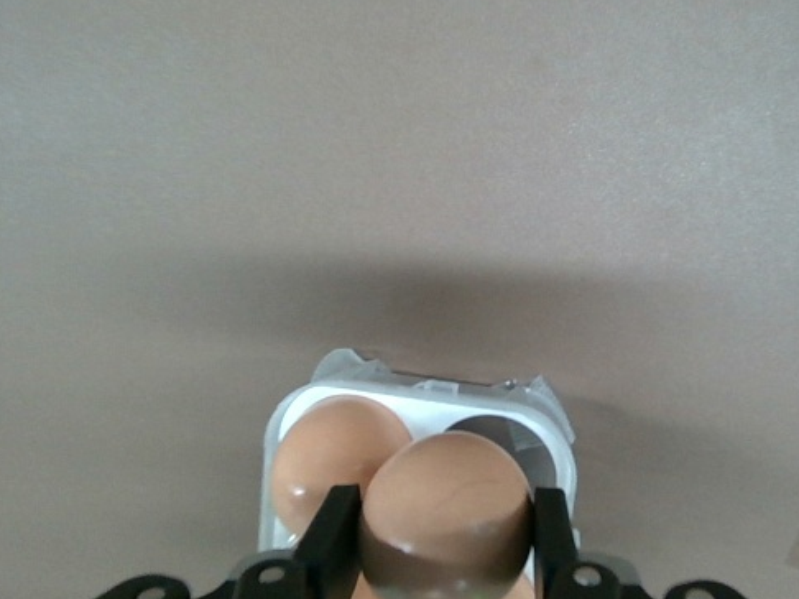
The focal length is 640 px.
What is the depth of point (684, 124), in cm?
21.8
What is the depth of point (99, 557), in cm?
26.2
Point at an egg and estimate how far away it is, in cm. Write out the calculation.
Position in the image: (446, 515)
Edges: (360, 528), (530, 528)
Span in the image = 530 − 360 = 170 px
Real span ≈ 3.8 cm
Depth = focal length × real span ÷ span in the image = 640 × 3.8 ÷ 170 = 14.3 cm
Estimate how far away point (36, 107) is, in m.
0.246
